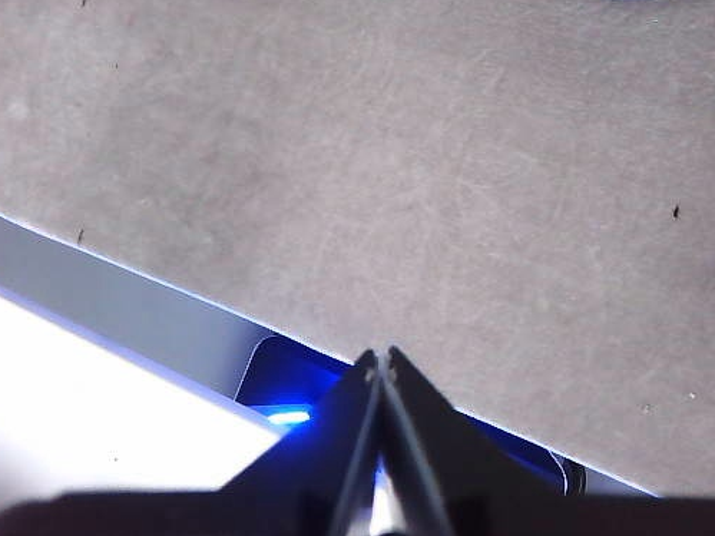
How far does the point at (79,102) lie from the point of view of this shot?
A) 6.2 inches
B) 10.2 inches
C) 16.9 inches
C)
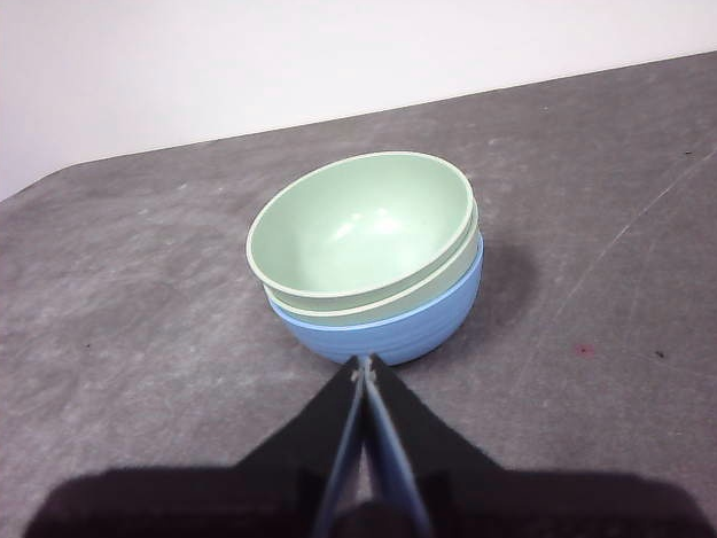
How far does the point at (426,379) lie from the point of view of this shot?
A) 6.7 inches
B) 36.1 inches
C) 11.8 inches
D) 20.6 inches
C)
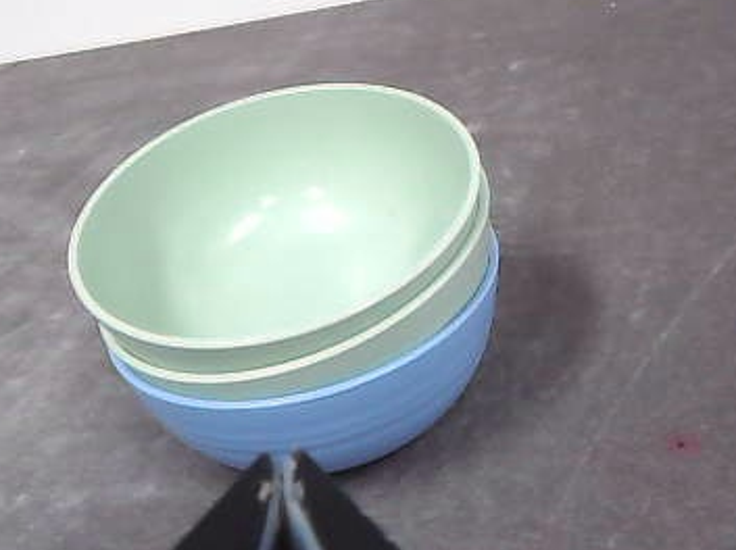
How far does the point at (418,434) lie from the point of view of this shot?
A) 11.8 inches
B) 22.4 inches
A)
